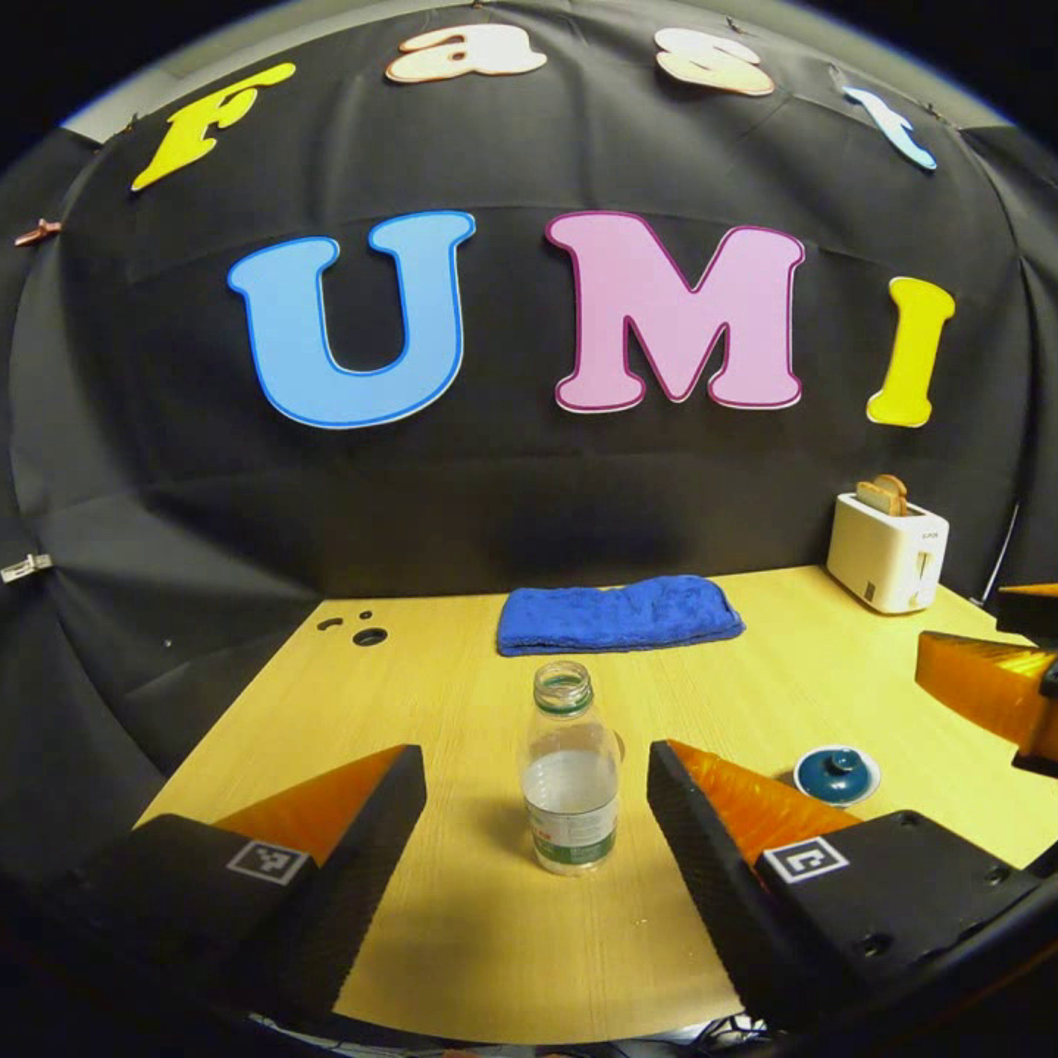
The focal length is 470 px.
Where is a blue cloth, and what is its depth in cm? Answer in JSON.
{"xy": [670, 612], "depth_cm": 60.8}
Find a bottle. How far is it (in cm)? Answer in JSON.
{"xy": [566, 761], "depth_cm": 22.1}
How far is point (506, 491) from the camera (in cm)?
63.0
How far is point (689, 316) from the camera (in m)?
0.510
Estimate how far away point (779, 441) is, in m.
0.615
